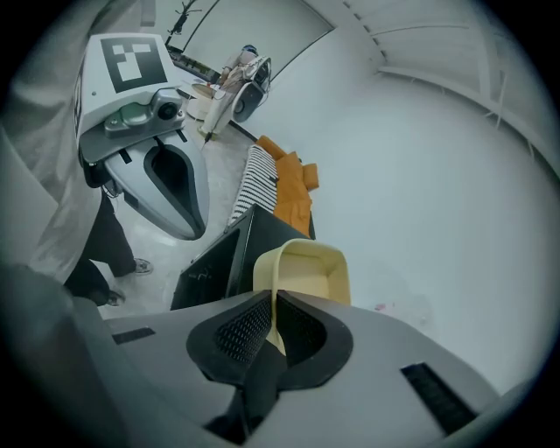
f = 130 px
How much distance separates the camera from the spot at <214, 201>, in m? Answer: 1.290 metres
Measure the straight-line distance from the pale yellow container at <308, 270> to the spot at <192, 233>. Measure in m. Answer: 0.146 metres
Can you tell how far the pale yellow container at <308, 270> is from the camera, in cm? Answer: 16.9 centimetres
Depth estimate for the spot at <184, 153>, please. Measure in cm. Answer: 11.3 centimetres
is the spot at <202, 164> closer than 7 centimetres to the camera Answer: no
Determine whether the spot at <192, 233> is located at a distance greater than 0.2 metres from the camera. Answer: no
